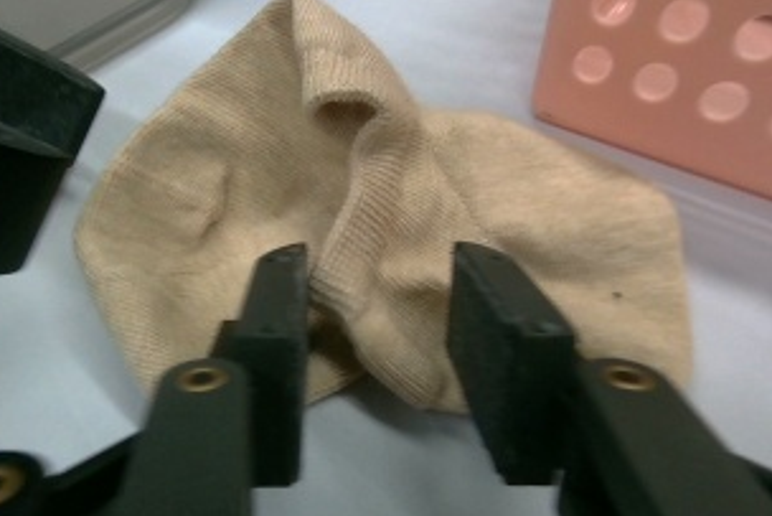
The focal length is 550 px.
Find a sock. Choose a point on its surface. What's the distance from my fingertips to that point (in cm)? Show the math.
Where the fingertips would meet: pixel (379, 303), depth ~ 11.2 cm
Sock: pixel (377, 301), depth ~ 9.5 cm
Forward = object depth - fingertip depth = 9.5 - 11.2 = -1.7 cm
Right of the fingertips ~ -0.2 cm
Down from the fingertips ~ -0.2 cm
Straight-line distance = sqrt(forward**2 + right**2 + down**2) = sqrt((-1.7)**2 + (-0.2)**2 + (-0.2)**2) = 1.7 cm
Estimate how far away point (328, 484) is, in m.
0.097
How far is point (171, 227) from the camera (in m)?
0.106
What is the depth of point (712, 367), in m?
0.107
